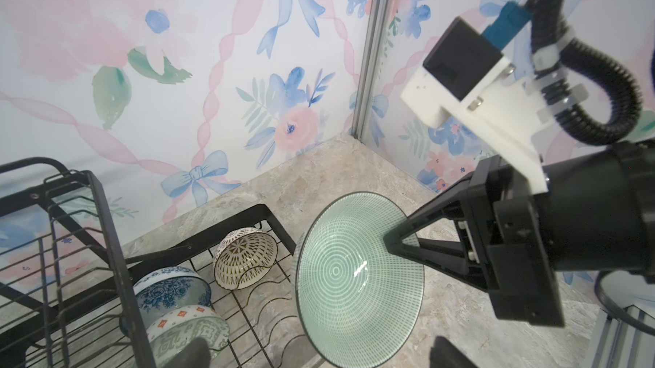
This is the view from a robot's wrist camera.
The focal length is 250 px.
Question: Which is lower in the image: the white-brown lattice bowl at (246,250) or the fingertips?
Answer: In the image, the fingertips appear lower than the white-brown lattice bowl at (246,250).

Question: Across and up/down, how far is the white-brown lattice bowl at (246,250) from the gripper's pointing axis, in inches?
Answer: It's 5.2 in to the left and 7.3 in down.

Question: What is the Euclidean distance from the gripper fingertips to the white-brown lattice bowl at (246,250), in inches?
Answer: 15.5 in, roughly.

